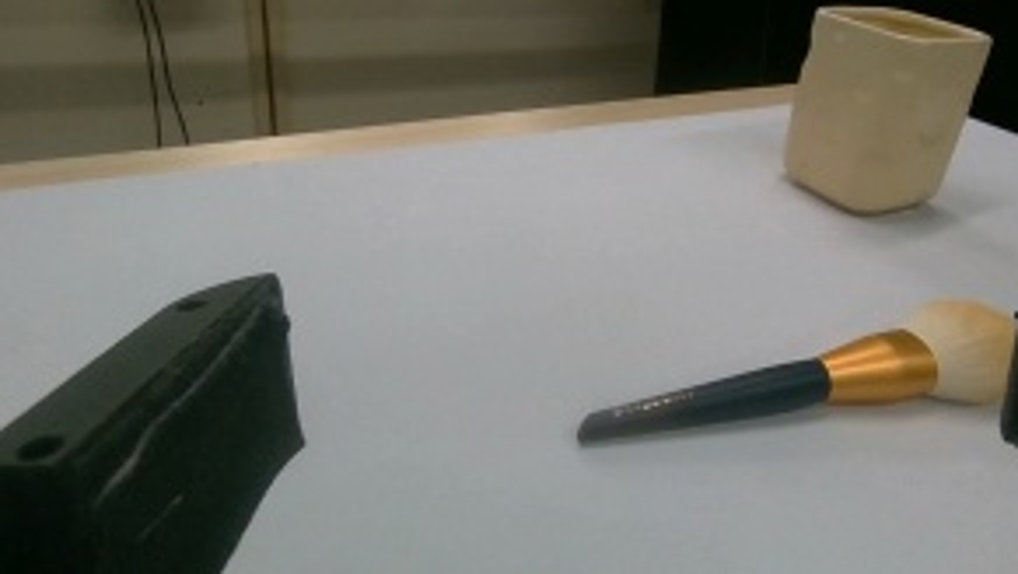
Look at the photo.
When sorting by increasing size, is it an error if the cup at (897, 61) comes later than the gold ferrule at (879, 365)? no
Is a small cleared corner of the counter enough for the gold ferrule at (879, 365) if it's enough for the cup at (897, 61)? yes
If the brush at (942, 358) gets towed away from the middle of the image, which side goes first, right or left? right
